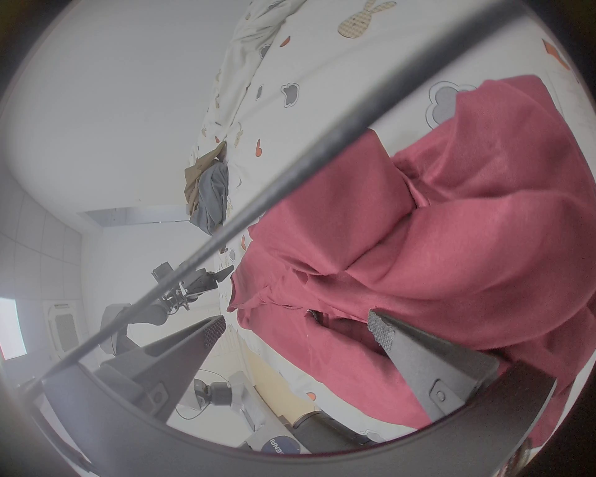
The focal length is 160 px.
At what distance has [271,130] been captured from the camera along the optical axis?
267 millimetres

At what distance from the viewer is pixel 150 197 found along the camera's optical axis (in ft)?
5.04

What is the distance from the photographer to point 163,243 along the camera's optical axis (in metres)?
2.54

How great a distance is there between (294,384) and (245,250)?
34.2 centimetres

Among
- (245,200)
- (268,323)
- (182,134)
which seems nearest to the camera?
(268,323)

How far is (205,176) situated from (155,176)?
1.35m

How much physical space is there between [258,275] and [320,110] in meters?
0.29

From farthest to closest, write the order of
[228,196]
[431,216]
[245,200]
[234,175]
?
[228,196] → [234,175] → [245,200] → [431,216]

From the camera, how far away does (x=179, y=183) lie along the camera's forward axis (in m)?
1.50

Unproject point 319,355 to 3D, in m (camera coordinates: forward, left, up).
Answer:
(0.111, -0.017, -0.092)

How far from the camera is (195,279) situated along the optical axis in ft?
1.07

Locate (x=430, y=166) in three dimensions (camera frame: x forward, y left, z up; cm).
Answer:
(7.3, -7.8, 4.3)

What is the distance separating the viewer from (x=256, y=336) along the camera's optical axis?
425mm

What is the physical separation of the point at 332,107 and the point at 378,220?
0.15m

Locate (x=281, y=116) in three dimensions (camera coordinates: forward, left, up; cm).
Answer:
(23.3, 2.6, 20.6)

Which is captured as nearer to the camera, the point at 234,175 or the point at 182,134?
the point at 234,175

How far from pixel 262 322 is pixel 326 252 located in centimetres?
29.6

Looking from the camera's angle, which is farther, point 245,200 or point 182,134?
point 182,134

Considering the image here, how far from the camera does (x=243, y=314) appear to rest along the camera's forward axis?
455mm

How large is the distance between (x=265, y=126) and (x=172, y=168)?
1564mm

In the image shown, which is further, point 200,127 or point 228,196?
point 200,127

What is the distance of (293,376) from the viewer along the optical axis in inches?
10.41

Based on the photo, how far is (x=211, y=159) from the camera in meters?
0.61
